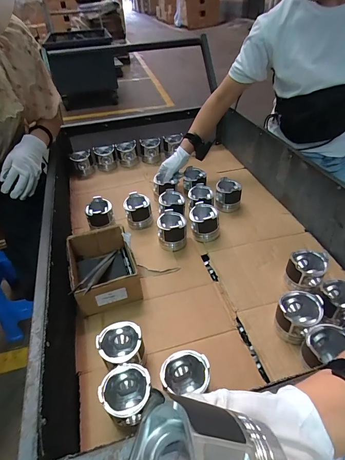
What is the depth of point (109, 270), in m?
0.672
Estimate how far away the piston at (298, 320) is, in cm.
60.4
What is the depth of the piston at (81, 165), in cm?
115.1
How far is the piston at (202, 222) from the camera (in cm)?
84.5
